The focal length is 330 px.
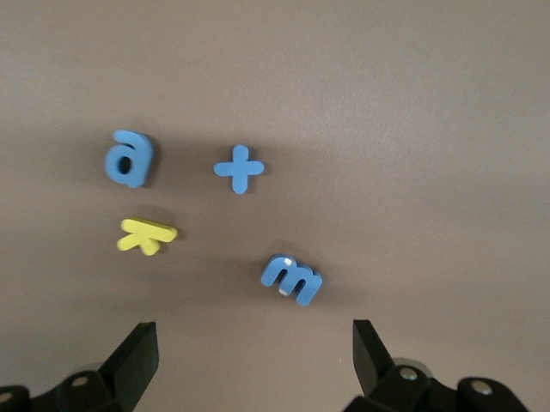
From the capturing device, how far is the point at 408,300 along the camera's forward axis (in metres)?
0.23

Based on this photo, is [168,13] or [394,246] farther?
[394,246]

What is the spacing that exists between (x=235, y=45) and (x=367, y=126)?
9.2 cm

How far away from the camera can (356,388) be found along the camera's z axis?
24.1 cm

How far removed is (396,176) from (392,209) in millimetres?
21

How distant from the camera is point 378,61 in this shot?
0.644 feet

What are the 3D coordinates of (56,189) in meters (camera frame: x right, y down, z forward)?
(-0.143, -0.012, 0.213)

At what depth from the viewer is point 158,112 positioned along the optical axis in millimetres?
203

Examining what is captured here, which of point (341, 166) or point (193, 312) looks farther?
point (193, 312)

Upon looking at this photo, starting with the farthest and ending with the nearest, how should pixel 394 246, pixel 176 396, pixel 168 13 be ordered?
pixel 176 396, pixel 394 246, pixel 168 13

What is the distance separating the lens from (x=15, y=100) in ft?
0.66

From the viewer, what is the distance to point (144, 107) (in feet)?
0.67

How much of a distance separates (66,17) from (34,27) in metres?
0.02

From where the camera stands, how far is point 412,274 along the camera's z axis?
223 millimetres

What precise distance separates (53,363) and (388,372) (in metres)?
0.24

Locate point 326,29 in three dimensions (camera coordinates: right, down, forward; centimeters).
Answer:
(2.9, -10.4, 19.3)

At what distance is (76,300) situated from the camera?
228 mm

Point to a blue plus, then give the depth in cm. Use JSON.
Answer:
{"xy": [239, 169], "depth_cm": 20.4}
